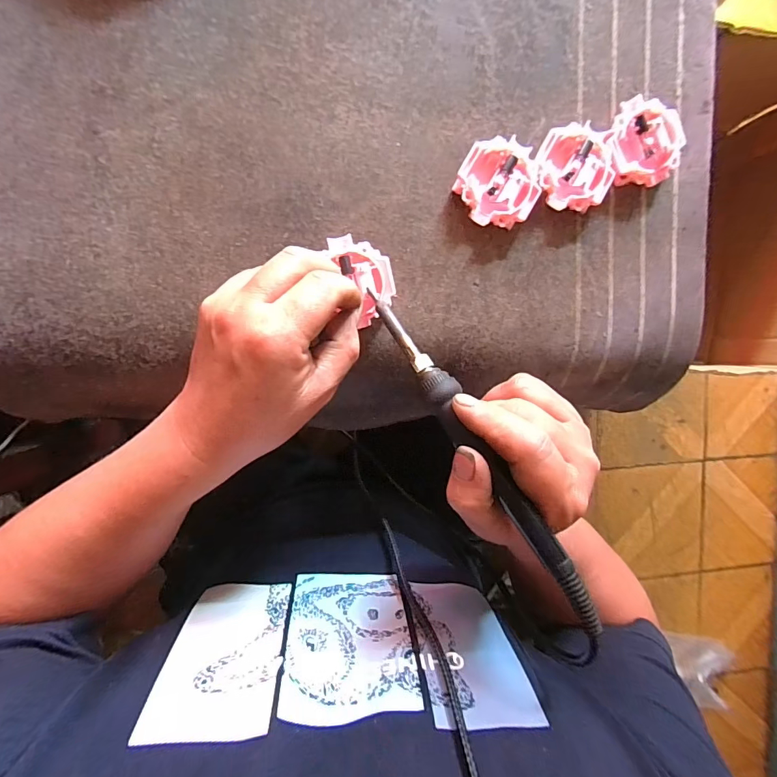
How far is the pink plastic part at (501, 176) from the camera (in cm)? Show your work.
Edge pixels: (498, 135), (498, 227)
True size across the line of sight ≈ 6.0 cm
Size in the image = 227 - 135 = 92 px
Focal length ≈ 430 px
Distance = focal length · true size / size in the image = 430 · 6.0 / 92 = 28.0 cm
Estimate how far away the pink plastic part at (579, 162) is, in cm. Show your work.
Edge pixels: (574, 122), (574, 212)
True size across the line of sight ≈ 6.0 cm
Size in the image = 212 - 122 = 90 px
Distance = focal length · true size / size in the image = 430 · 6.0 / 90 = 28.7 cm
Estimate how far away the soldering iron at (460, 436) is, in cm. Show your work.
Edge pixels: (374, 295), (592, 636)
True size across the line of sight ≈ 21.0 cm
Size in the image = √((592 - 374)² + (636 - 295)²) = 405 px
Distance = focal length · true size / size in the image = 430 · 21.0 / 405 = 22.3 cm
